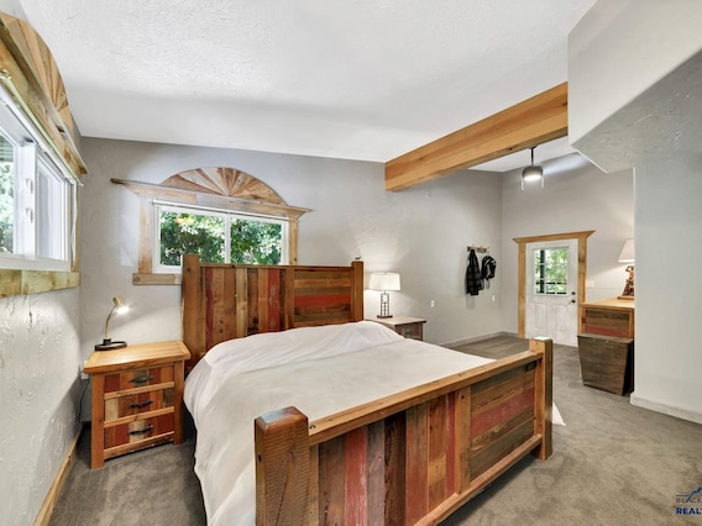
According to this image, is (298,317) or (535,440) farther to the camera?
(298,317)

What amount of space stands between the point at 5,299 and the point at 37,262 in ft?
1.97

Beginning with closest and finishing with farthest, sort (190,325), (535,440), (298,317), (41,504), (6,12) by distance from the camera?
(6,12) < (41,504) < (535,440) < (190,325) < (298,317)

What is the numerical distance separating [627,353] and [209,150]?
4.50 metres

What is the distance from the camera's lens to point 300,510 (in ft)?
3.17

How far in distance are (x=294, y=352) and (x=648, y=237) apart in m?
3.35

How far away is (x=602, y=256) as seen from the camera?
15.2 feet

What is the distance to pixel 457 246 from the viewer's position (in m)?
5.02

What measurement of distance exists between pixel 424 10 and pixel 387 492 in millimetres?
2131

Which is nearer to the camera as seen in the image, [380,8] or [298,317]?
[380,8]

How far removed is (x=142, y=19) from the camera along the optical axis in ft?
4.66

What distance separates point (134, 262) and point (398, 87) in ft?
8.01

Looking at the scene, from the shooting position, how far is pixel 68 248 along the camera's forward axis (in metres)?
2.16

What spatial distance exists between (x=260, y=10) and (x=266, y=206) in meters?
1.86

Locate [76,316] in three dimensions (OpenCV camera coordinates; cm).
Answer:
(-198, 39, 227)

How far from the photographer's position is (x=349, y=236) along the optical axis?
12.1ft

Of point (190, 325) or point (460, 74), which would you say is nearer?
point (460, 74)

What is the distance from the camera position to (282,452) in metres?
0.91

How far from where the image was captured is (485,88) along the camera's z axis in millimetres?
2150

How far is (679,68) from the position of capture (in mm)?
1343

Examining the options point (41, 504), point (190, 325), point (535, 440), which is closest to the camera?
point (41, 504)

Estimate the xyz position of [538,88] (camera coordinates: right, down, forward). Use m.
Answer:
(1.31, -1.22, 2.19)

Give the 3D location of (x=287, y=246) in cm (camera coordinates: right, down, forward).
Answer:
(-66, -17, 326)
